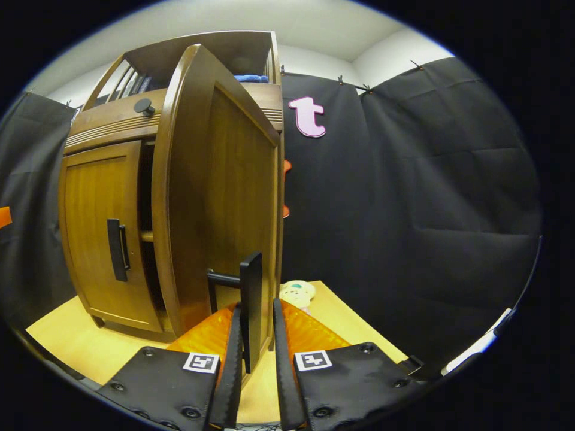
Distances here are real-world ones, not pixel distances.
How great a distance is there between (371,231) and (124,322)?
1332mm

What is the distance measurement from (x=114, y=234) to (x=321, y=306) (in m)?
0.755

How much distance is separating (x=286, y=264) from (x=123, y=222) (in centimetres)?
84.2

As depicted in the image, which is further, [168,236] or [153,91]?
[153,91]

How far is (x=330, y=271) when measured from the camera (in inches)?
42.87

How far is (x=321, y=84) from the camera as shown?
1075 mm

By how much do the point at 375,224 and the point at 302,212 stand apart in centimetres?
53.4

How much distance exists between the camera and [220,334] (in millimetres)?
83

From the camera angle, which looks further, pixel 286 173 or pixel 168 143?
pixel 286 173

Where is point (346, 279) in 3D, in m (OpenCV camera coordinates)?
(0.398, 0.465, 1.134)

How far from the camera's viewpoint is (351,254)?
3.706 ft

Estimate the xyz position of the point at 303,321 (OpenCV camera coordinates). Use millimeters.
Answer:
(13, 73, 100)

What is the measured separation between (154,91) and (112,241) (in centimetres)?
41.6

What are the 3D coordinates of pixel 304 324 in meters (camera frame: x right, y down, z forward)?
(0.013, 0.073, 0.097)

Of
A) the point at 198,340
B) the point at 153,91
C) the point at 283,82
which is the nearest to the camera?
the point at 198,340

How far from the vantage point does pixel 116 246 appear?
273 mm

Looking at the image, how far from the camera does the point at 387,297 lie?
99.4cm

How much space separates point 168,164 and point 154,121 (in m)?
0.347

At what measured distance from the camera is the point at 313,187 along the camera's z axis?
103.7cm

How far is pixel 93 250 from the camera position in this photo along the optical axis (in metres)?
0.266

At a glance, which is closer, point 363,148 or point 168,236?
point 168,236

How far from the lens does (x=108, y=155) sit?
0.266 m

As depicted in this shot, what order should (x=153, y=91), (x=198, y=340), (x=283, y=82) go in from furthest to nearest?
(x=283, y=82), (x=153, y=91), (x=198, y=340)
